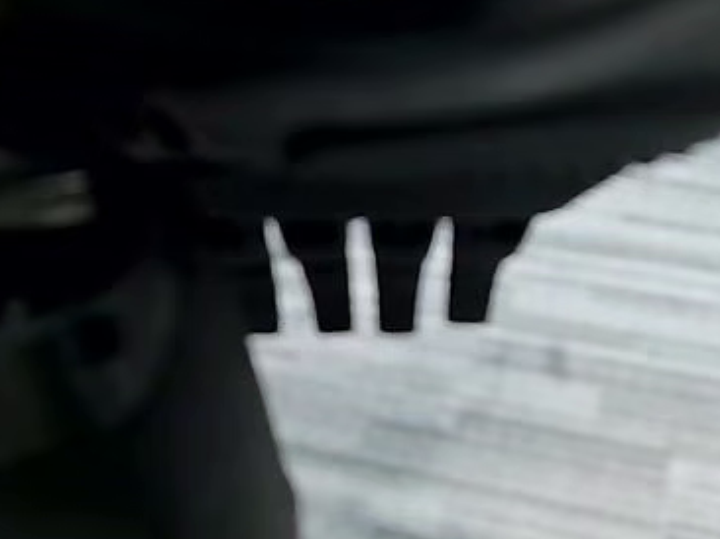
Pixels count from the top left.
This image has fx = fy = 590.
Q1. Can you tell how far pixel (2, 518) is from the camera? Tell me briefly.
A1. Around 6.3 cm.

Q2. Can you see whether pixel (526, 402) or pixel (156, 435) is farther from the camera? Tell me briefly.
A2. Pixel (526, 402), by depth.

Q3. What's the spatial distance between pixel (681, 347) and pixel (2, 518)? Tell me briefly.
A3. That's roughly 65.5 cm.

